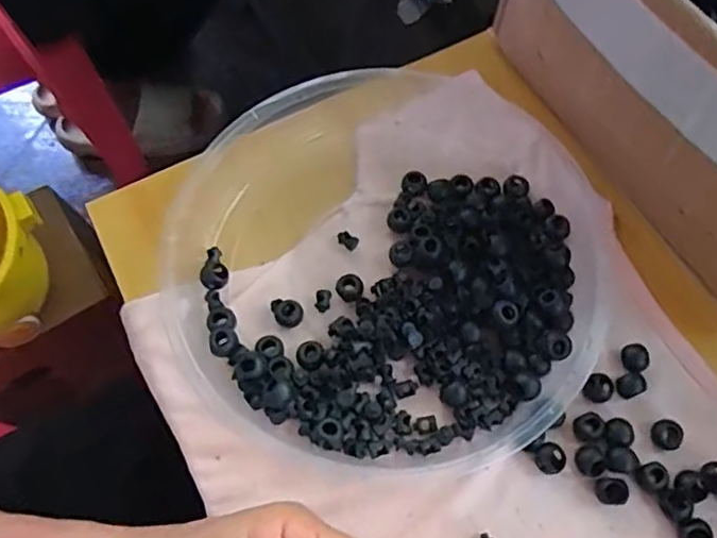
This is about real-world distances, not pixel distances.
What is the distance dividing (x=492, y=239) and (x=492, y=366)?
0.071 m

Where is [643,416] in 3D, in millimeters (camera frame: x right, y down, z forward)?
(153, 79, 323)

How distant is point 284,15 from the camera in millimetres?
1197

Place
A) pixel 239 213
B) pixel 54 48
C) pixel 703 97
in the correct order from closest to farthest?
1. pixel 703 97
2. pixel 239 213
3. pixel 54 48

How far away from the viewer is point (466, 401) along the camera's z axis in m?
0.323

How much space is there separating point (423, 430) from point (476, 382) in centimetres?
3.9

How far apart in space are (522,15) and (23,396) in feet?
2.013

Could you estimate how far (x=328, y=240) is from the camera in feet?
1.234

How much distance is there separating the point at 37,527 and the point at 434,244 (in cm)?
23.7

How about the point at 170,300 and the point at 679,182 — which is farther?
the point at 170,300

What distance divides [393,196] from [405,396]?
124mm

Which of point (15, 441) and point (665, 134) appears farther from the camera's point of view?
point (15, 441)

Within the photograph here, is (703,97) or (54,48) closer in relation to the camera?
(703,97)

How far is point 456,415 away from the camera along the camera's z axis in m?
0.324

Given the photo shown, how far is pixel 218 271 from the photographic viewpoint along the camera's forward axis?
35.8cm

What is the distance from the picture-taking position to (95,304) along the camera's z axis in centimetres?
64.2

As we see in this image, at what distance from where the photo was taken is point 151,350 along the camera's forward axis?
1.137 feet

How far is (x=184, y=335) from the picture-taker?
0.353m

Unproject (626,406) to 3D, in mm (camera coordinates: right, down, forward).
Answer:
(144, 74, 325)

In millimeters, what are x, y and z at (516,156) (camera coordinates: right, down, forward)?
(102, -72, 391)

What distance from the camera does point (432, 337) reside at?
0.335 meters

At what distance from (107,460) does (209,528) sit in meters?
0.248

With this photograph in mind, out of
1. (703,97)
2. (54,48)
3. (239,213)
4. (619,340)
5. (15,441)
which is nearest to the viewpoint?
(703,97)
